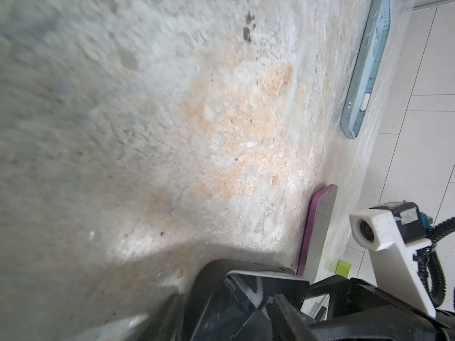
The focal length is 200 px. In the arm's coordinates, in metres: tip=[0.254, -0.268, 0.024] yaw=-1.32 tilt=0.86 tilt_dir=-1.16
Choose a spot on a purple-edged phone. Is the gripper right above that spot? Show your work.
Purple-edged phone: at (317, 228)
Where the gripper would land: (216, 297)
Offset right in the image ≈ 0.173 m
Offset up in the image ≈ -0.040 m (measured in the arm's xy plane; from this camera angle, the point appears above the landing spot)
Image right, in the arm's axes = (cos(yaw), sin(yaw)) = (cos(-1.32), sin(-1.32)) = (0.248, -0.969)
Image up, in the arm's axes = (-sin(yaw), cos(yaw)) = (0.969, 0.248)
Move = offset right × image right + offset up × image up = 0.173 × (0.248, -0.969) + (-0.040) × (0.969, 0.248) = (0.004, -0.178) m
Goal = tip + move = (0.254, -0.268) + (0.004, -0.178) = (0.258, -0.446) m
Length of the move = √(0.004² + (-0.178)²) = 0.178 m
Lined up (within 0.02 m)? 0.178 ≥ 0.02, so no
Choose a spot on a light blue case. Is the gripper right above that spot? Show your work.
Light blue case: at (366, 71)
Where the gripper would land: (216, 297)
Offset right in the image ≈ 0.259 m
Offset up in the image ≈ 0.125 m
Image right, in the arm's axes = (cos(yaw), sin(yaw)) = (cos(-1.32), sin(-1.32)) = (0.248, -0.969)
Image up, in the arm's axes = (-sin(yaw), cos(yaw)) = (0.969, 0.248)
Move = offset right × image right + offset up × image up = 0.259 × (0.248, -0.969) + 0.125 × (0.969, 0.248) = (0.185, -0.220) m
Goal = tip + move = (0.254, -0.268) + (0.185, -0.220) = (0.439, -0.488) m
Length of the move = √(0.185² + (-0.220)²) = 0.287 m
Lined up (within 0.02 m)? 0.287 ≥ 0.02, so no
